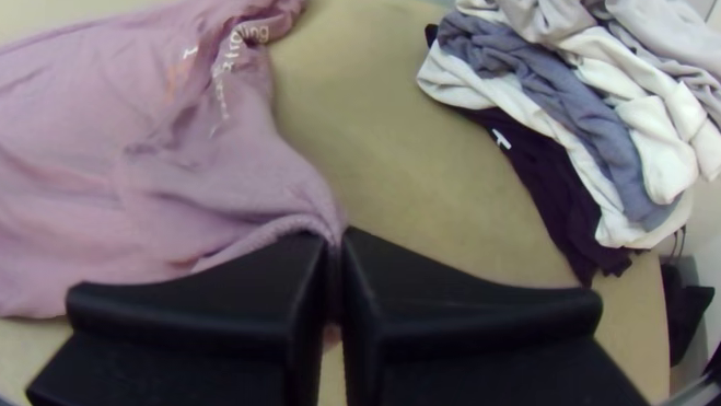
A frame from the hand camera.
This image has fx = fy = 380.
Looking through the camera, the surface at (504, 73) is about 0.302 meters away.
In this image, the depth of the surface at (425, 173) is roughly 0.313 meters.
From the camera's viewpoint, the closer of the surface at (241, 30) and the surface at (129, 137) is the surface at (129, 137).
Of the two, the surface at (124, 302) and the surface at (55, 118), the one nearest the camera is the surface at (124, 302).
The camera sees the surface at (543, 68) at a depth of 0.248 meters.
The distance of the surface at (425, 173) from the surface at (55, 118) is about 0.366 meters.
The surface at (241, 30) and the surface at (504, 73) are 0.263 meters apart.
